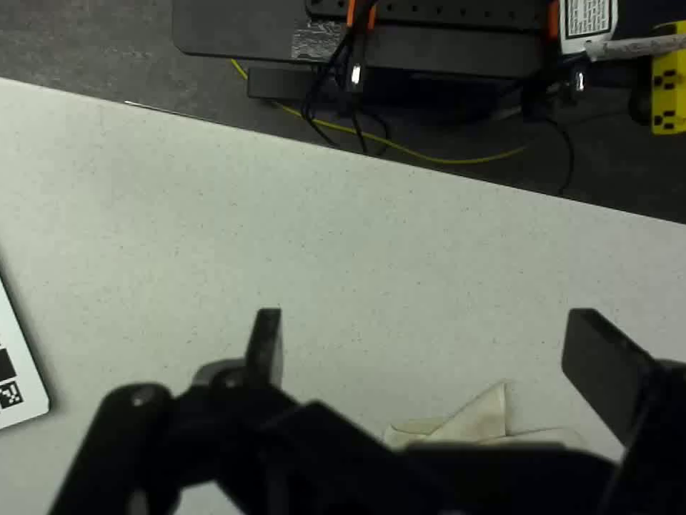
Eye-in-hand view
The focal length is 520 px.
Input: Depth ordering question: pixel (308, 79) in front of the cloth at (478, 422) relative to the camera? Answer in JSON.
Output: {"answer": false}
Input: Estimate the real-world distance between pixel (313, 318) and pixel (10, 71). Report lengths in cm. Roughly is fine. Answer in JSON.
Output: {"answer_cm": 126}
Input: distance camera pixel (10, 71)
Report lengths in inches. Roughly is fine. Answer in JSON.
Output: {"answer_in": 52}
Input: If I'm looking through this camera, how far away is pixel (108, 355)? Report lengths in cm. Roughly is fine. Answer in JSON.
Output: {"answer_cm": 54}
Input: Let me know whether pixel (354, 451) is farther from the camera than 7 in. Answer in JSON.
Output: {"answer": false}
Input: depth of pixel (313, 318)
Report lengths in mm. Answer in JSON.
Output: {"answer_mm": 539}
